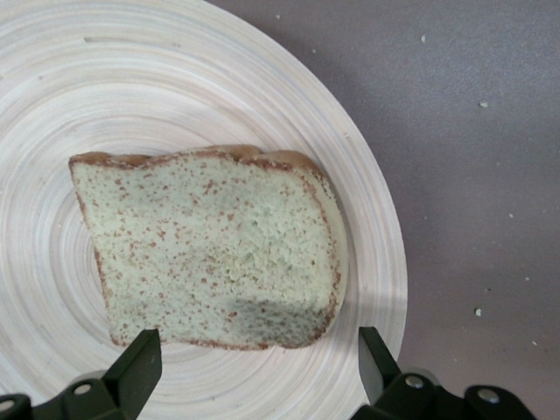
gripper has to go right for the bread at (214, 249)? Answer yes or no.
no

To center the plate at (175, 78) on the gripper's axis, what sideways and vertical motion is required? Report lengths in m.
left: 0.041 meters / up: 0.124 meters

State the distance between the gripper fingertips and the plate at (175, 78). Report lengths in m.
0.131 meters

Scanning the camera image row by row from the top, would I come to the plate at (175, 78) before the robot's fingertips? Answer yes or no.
yes

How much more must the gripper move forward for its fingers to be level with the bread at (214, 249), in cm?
1.0 centimeters

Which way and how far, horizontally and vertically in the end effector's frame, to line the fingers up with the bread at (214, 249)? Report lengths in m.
left: 0.023 meters / up: 0.040 meters

